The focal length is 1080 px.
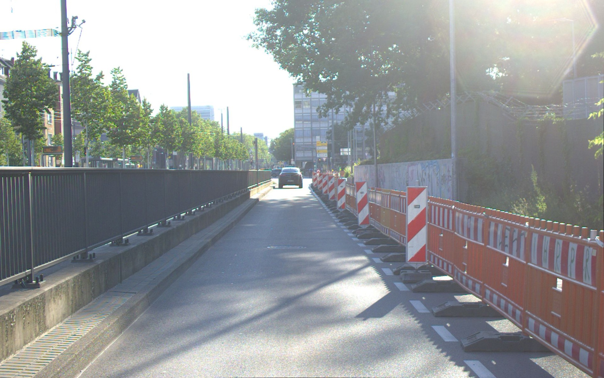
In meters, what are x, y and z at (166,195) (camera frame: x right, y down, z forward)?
(-2.24, 0.18, 18.04)

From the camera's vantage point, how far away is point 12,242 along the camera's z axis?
842 cm

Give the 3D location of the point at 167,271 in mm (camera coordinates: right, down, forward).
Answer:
(-1826, 1178, 14867)

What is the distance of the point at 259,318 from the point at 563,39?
214ft

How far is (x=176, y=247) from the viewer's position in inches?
705

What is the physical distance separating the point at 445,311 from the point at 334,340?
81.7 inches

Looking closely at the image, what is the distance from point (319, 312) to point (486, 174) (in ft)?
60.9

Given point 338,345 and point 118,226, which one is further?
point 118,226

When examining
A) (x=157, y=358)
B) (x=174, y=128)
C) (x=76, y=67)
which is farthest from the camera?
(x=174, y=128)

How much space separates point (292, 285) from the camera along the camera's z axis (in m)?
14.5

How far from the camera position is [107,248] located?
12.4 m

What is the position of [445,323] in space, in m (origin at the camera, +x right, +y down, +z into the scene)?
(1.49, 1.40, 11.00)

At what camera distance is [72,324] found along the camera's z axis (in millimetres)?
9614

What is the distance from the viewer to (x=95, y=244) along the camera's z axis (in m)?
11.8

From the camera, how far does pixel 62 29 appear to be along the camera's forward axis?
43.9m

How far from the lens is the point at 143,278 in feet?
45.4

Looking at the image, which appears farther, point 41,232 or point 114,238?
point 114,238

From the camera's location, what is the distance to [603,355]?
7.04 metres

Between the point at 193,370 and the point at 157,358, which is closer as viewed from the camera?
the point at 193,370

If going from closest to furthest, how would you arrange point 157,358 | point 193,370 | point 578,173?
point 193,370, point 157,358, point 578,173

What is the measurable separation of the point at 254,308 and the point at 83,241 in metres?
2.14

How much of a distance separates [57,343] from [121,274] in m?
3.69

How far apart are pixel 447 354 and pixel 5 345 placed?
3.73m
